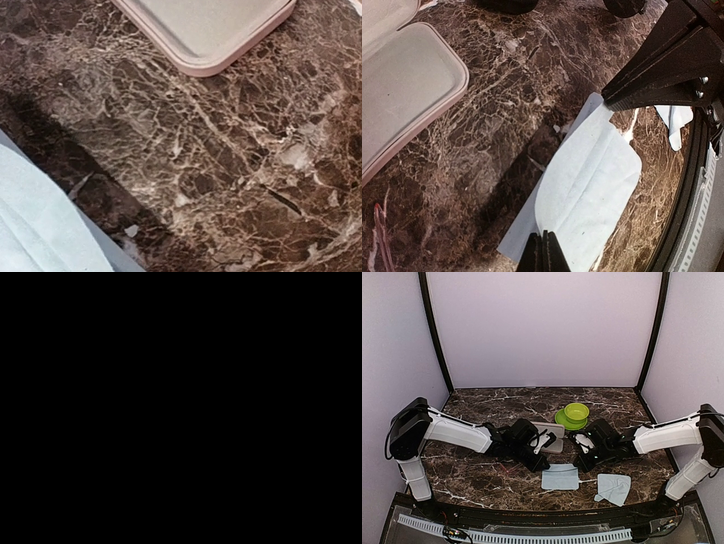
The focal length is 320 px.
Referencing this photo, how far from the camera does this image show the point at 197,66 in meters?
0.122

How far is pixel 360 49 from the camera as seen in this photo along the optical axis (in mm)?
131

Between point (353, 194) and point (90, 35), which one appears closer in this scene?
point (353, 194)

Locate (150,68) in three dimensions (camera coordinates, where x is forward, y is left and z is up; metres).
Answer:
(0.140, 0.013, 0.030)

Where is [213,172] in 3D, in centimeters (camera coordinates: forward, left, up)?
(13.0, -1.3, -1.5)

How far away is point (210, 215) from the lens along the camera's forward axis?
127 millimetres

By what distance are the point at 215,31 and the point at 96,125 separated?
6.8cm

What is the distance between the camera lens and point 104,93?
0.141 m

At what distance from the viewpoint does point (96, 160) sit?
13.6cm

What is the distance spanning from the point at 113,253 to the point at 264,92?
0.093 meters

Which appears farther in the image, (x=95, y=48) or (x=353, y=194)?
(x=95, y=48)

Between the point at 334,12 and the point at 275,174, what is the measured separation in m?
0.084

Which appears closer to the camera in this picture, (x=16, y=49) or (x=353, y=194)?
(x=353, y=194)

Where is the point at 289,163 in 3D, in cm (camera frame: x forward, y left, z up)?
(12.7, -4.5, -1.1)

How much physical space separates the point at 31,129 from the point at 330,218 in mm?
143

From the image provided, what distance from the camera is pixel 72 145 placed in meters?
0.138

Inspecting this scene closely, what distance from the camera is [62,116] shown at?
0.141m

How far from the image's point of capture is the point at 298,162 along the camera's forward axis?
0.415 feet

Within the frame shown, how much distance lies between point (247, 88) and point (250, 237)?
6.2cm

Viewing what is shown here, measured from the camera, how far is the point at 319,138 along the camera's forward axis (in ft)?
0.417

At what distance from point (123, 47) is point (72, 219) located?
0.271 feet
